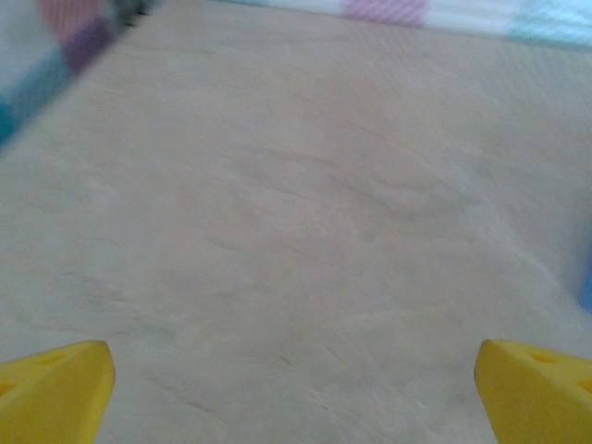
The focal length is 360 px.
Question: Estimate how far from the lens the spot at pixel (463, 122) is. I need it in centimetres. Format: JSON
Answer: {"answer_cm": 29.0}

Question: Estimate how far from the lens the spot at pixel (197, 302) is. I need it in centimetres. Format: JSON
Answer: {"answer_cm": 19.1}

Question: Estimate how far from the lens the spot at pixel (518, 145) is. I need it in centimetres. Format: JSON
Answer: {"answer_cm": 27.5}

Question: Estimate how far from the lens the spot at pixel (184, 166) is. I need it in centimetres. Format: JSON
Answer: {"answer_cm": 25.0}

